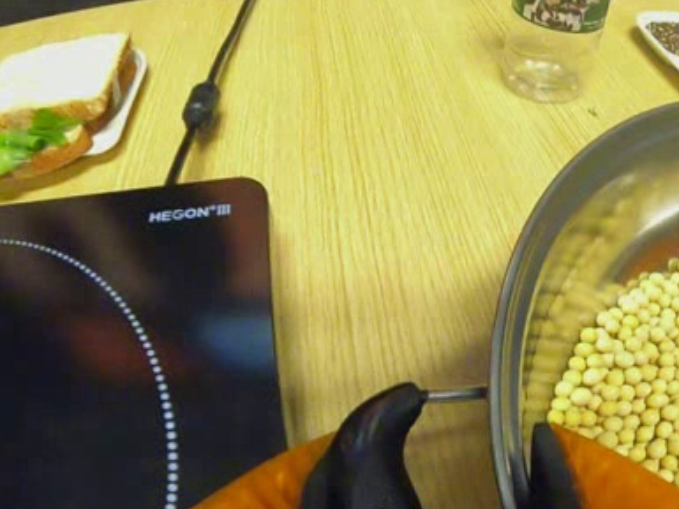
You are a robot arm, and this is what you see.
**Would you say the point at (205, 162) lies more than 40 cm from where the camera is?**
no

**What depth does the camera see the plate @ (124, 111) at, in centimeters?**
33.3 cm

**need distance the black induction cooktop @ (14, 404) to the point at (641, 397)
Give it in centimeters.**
21.7 cm

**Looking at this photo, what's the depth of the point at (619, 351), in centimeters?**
18.5 cm

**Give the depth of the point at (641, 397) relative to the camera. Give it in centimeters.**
17.2 cm

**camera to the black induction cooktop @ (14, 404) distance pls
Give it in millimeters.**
167 mm

